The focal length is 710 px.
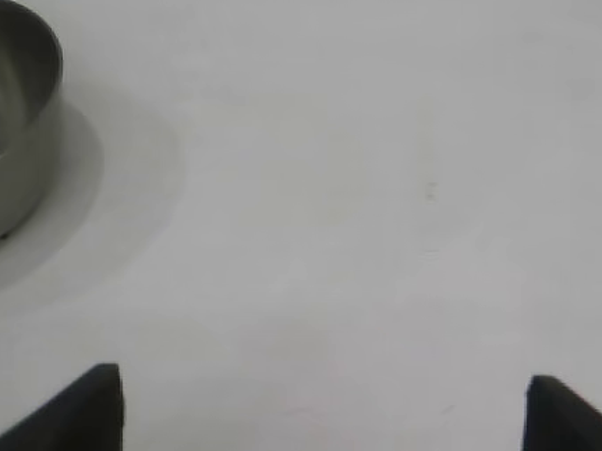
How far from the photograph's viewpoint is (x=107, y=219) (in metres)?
0.458

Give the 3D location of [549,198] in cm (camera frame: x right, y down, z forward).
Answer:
(15.7, -1.7, 44.6)

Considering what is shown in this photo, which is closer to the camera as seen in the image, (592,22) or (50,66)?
(50,66)

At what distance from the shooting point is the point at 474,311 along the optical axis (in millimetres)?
392

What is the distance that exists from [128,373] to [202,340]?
41 mm

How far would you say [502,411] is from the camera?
0.350m

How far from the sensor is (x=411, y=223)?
1.441 feet

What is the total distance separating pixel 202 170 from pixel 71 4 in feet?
0.861

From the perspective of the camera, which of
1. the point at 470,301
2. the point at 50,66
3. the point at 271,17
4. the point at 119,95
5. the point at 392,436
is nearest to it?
the point at 392,436

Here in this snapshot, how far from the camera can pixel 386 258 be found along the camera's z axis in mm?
421

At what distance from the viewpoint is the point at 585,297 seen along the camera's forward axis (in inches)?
15.48

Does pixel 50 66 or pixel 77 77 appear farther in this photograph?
pixel 77 77

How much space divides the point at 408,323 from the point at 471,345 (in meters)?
0.035

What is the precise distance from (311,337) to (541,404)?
0.918ft

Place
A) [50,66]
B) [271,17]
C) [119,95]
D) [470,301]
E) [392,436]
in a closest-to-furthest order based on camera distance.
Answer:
[392,436], [470,301], [50,66], [119,95], [271,17]

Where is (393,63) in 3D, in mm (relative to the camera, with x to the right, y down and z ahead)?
(72, -127, 556)

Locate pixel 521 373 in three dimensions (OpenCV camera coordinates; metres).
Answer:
(0.114, 0.077, 0.364)

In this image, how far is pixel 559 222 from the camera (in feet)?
1.418

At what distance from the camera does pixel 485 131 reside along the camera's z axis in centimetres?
49.4

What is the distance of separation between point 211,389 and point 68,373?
77mm

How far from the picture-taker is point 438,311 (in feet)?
1.290

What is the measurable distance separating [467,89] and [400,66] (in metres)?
0.058

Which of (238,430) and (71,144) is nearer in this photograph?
(238,430)
